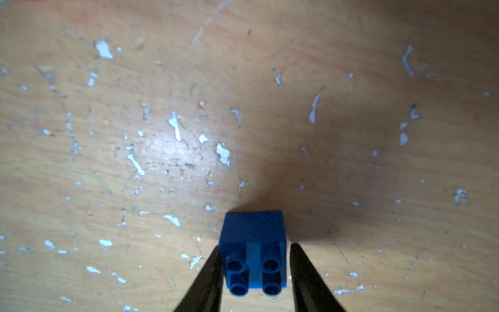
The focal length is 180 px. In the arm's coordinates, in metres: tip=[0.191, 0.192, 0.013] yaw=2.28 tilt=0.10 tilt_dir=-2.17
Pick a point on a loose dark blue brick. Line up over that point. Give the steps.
Loose dark blue brick: pixel (253, 243)
Where the gripper would land: (253, 254)
Gap right in the picture ≈ 0.000 m
Gap up in the picture ≈ 0.018 m
Picture right, in the arm's axes = (cos(yaw), sin(yaw)) = (cos(2.28), sin(2.28)) = (-0.651, 0.759)
Picture up, in the arm's axes = (-sin(yaw), cos(yaw)) = (-0.759, -0.651)
Move = gap right × picture right + gap up × picture up = 0.000 × (-0.651, 0.759) + 0.018 × (-0.759, -0.651) = (-0.014, -0.012) m
Target = tip + move = (0.191, 0.192) + (-0.014, -0.012) = (0.177, 0.180) m
Length of the move = √((-0.014)² + (-0.012)²) = 0.018 m
Lined up already (within 0.02 m)? 0.018 < 0.02, so yes
